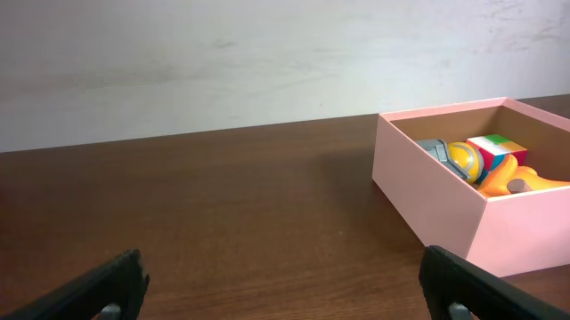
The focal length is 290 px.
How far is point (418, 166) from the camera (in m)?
0.299
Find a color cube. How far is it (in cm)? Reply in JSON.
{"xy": [493, 145], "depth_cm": 38.4}
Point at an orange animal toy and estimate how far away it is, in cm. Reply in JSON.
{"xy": [508, 172], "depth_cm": 28.8}
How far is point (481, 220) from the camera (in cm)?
22.2
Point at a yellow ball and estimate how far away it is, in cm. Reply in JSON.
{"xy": [464, 154], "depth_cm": 36.2}
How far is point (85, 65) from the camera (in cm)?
54.2
